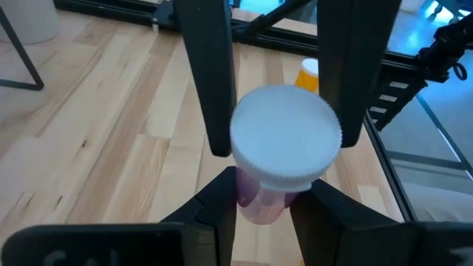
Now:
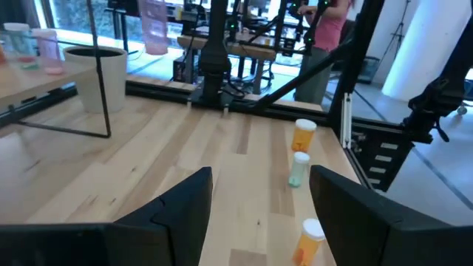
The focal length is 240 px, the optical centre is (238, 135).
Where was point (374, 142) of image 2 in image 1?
[383, 81]
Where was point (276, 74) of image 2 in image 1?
out of view
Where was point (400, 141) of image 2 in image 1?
[412, 79]
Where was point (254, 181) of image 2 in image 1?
hidden
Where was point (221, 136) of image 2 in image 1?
hidden
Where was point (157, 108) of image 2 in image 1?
[110, 34]
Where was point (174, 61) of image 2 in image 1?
out of view
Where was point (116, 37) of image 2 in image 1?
out of view
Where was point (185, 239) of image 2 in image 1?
on the gripper
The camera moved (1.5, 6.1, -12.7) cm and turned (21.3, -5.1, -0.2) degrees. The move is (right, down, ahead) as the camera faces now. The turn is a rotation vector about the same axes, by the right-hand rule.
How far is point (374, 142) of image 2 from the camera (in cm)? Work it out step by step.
Same point in image 1: (383, 81)
Lens distortion: small
Corrected for the turn = (383, 81) rotated by (-21.3, 5.1, 0.2) degrees = (412, 171)
Shift in x = 412 - 374 = 38 px
Pixels from centre = 412 - 238 = 174 px
Depth = (focal length * move right - pixels from centre * move ahead) / shift = (240 * 1.5 - 174 * (-12.7)) / 38 = (360 - (-2209.8)) / 38 = 2569.8 / 38 = 67.6 cm
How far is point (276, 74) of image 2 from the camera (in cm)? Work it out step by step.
Same point in image 1: out of view, so can't triangulate
Depth by eye ≈ 364.9 cm
